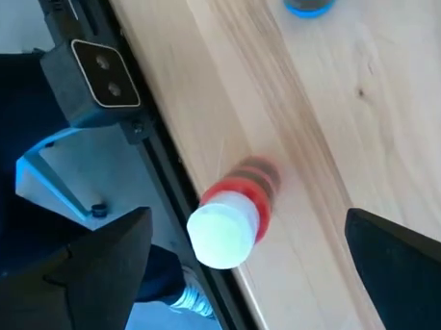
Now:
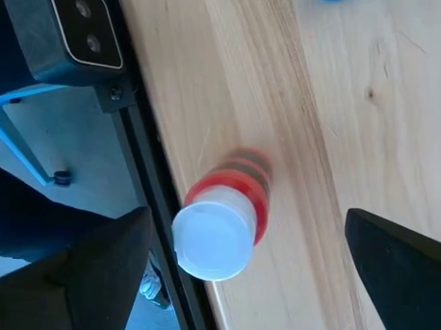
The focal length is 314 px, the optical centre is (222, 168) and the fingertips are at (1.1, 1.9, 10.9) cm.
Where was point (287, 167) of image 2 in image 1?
[296, 168]
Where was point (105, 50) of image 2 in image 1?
[124, 93]
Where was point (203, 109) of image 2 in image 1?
[214, 127]
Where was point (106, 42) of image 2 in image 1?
[124, 86]
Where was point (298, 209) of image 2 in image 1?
[312, 205]
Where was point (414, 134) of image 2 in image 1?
[407, 122]
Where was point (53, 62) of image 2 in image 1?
[84, 110]
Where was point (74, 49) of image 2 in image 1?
[100, 97]
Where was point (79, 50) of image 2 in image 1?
[103, 97]
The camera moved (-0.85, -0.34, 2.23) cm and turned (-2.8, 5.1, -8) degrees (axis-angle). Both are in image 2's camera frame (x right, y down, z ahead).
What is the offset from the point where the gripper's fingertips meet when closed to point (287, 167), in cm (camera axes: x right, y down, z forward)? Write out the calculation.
In image 1: (296, 168)
Lens distortion: small
With the camera's turn undone = (296, 168) rotated by (2.8, -5.1, 8) degrees = (267, 161)
Shift in x = 267 - 287 = -20 px
Pixels from centre = 267 - 222 = 45 px
Depth = (focal length * move right - pixels from centre * move ahead) / shift = (314 * (-0.85) - 45 * 2.23) / (-20) = (-266.9 - 100.35) / (-20) = -367.25 / (-20) = 18.4 cm
Right of the camera = (x - centre x) * depth / focal length = (287 - 222) * 18.4 / 314 = 3.8 cm
Down from the camera = (y - centre y) * depth / focal length = (167 - 168) * 18.4 / 314 = -0.1 cm
Offset = (right, down, depth) - fingertips = (3.8, -0.1, 18.4) - (1.1, 1.9, 10.9) = (2.7, -2.0, 7.5) cm
Would the fingertips close on that exact spot? no
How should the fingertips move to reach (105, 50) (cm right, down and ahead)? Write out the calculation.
In image 1: (124, 93)
Lens distortion: small
With the camera's turn undone = (124, 93) rotated by (2.8, -5.1, 8) degrees = (104, 58)
Shift in y = 58 - 50 = 8 px, too small to triangulate
Depth ~ 16.9 cm
Right of the camera = (x - centre x) * depth / focal length = (105 - 222) * 16.9 / 314 = -6.3 cm
Down from the camera = (y - centre y) * depth / focal length = (50 - 168) * 16.9 / 314 = -6.4 cm
Offset = (right, down, depth) - fingertips = (-6.3, -6.4, 16.9) - (1.1, 1.9, 10.9) = (-7.4, -8.3, 6.0) cm
Would the fingertips close on that exact spot? no
